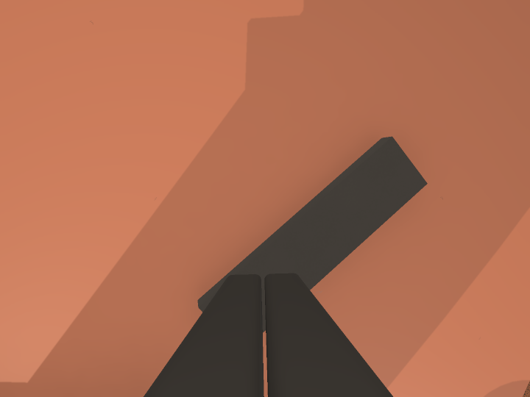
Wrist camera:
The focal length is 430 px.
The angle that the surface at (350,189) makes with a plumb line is 90°.
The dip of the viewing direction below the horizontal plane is 79°.
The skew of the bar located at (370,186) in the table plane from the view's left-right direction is 40°.
